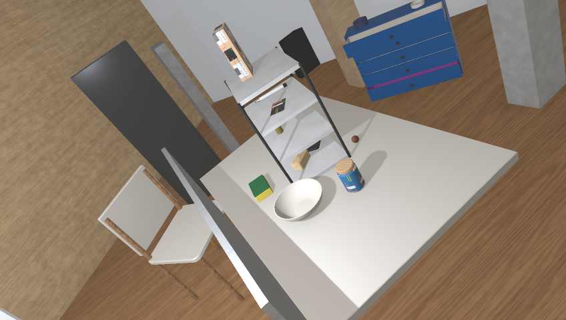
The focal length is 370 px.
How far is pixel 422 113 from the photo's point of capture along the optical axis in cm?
265.7

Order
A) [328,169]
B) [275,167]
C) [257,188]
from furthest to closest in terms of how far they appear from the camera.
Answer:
1. [275,167]
2. [257,188]
3. [328,169]

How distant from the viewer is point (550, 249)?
1.551m

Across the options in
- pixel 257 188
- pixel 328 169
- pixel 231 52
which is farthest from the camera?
pixel 257 188

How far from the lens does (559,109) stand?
2070 mm

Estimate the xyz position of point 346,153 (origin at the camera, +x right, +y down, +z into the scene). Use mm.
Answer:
(231, -23, 1347)

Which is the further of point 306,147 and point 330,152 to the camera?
point 330,152

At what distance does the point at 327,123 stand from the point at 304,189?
0.806 feet

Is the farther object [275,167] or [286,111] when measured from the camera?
[275,167]

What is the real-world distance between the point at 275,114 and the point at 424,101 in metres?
1.865

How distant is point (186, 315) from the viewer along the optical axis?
2.332 meters

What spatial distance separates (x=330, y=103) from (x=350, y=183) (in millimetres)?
653

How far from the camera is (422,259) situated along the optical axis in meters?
1.809

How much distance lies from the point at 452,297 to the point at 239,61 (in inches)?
52.61

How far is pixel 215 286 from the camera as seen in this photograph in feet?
7.850

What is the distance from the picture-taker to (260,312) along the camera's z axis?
2.059 meters

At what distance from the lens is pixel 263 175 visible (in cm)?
154.4

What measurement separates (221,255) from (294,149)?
155.7 centimetres

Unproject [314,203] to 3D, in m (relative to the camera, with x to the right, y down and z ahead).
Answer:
(0.105, 0.146, 1.247)

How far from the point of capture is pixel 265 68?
125.6cm

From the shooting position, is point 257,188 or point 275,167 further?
point 275,167

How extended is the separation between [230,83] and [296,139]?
311 mm

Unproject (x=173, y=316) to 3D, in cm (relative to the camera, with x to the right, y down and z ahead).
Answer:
(-71.1, 101.3, 238.4)
